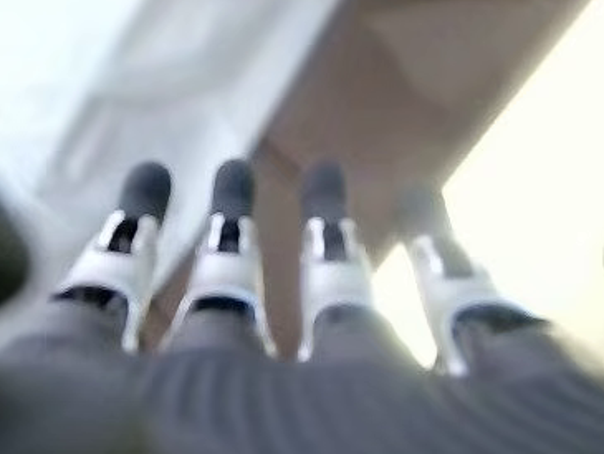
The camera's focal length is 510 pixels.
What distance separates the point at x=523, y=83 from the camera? 47.0 cm.
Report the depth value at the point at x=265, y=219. 46.3 cm.
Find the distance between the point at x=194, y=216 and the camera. 46.8 cm.
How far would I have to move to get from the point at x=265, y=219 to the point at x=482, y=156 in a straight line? 19.5 cm.
